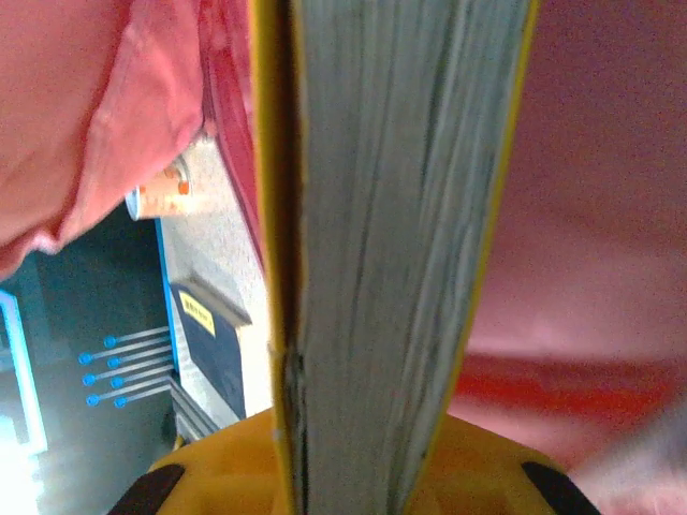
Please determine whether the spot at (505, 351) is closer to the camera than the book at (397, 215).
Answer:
nope
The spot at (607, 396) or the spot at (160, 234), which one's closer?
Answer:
the spot at (607, 396)
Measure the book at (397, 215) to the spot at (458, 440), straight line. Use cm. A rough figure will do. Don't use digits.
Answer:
four centimetres
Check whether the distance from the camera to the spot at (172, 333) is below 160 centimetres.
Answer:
yep
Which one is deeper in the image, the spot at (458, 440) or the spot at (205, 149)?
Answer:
the spot at (205, 149)
